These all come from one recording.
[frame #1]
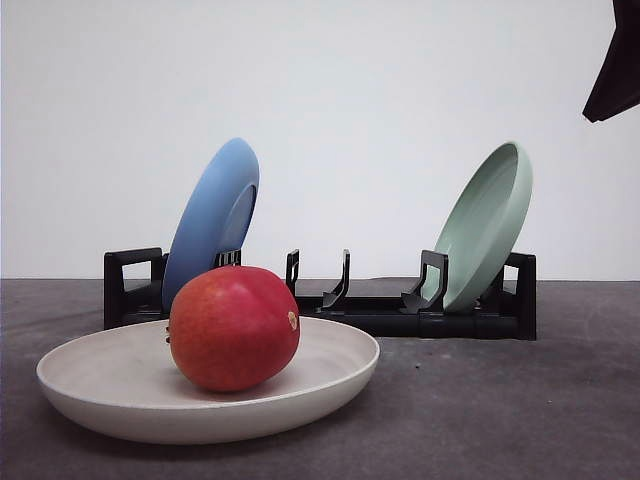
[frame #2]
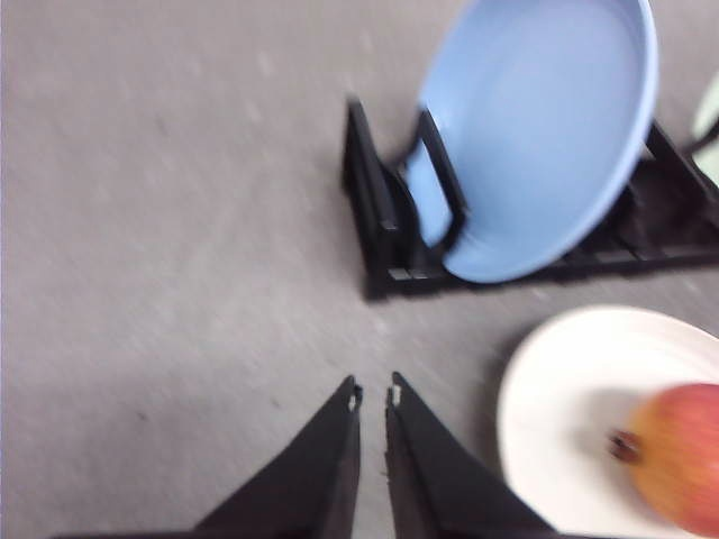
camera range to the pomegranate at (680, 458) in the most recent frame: 0.251 m
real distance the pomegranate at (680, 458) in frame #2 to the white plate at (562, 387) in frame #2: 0.086 m
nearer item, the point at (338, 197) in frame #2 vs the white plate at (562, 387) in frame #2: the white plate at (562, 387) in frame #2
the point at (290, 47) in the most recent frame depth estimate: 0.539 m
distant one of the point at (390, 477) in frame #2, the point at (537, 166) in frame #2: the point at (537, 166) in frame #2
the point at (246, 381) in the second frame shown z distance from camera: 0.310 m
